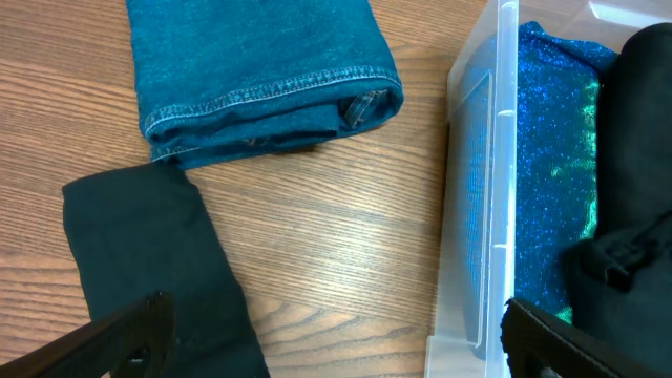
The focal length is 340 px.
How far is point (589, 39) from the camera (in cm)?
30.2
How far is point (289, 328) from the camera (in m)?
0.281
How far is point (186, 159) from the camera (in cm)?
28.8
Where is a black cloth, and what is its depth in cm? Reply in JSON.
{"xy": [141, 234], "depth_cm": 25.4}
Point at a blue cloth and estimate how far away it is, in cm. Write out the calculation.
Pixel: (267, 78)
Edges: (135, 86), (392, 60)
Size in the image = √((392 - 135)² + (86 - 60)²) = 258 px
Actual size ≈ 20.3 cm
Distance from the camera = focal length × actual size / size in the image = 340 × 20.3 / 258 = 26.8 cm
